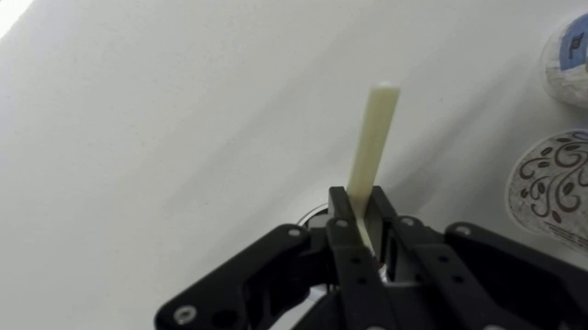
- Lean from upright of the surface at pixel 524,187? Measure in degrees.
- 7°
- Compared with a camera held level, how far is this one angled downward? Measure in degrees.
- 71°
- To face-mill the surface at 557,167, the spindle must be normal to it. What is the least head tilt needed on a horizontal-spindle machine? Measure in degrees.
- 6°
